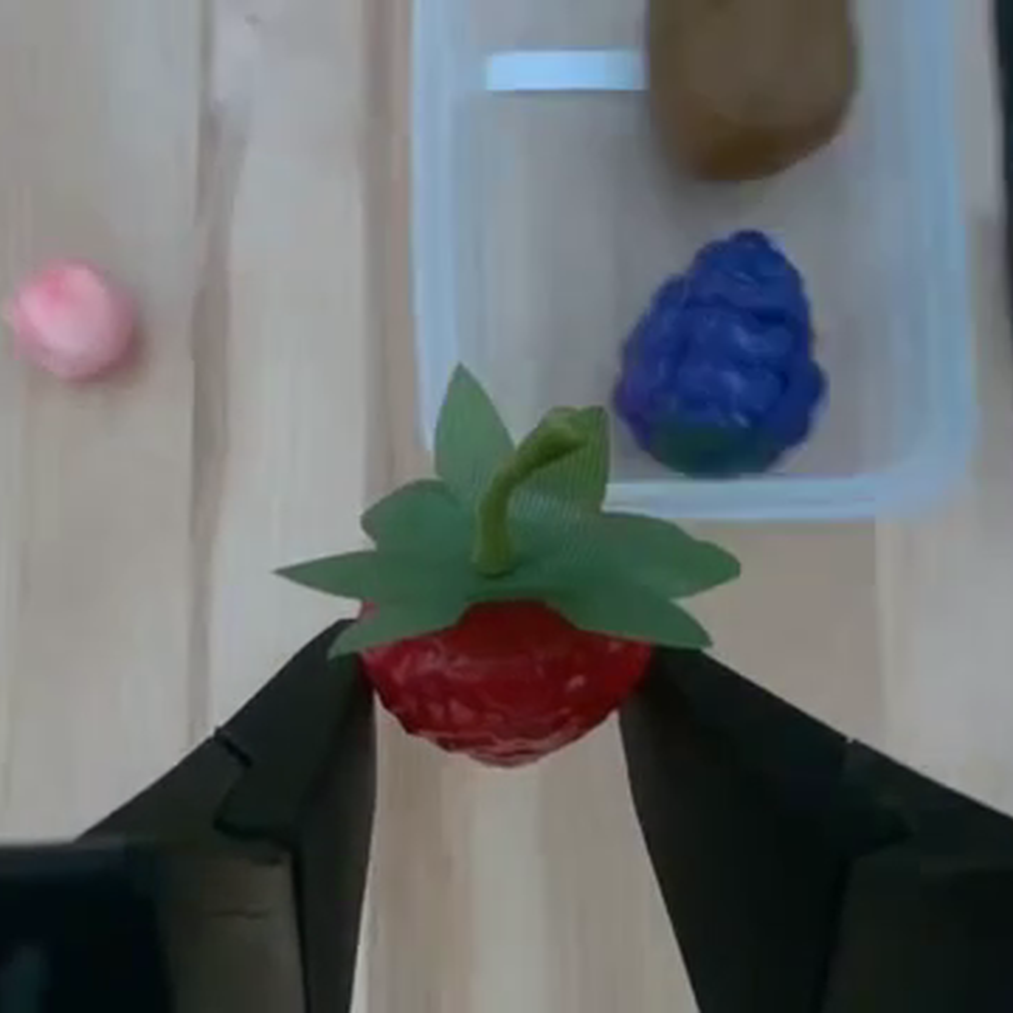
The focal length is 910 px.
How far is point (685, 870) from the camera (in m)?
0.086
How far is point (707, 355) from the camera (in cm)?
20.5
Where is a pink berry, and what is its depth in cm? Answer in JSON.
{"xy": [71, 313], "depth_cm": 23.1}
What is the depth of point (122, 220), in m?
0.256
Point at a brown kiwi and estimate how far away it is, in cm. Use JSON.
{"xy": [752, 57], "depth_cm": 21.7}
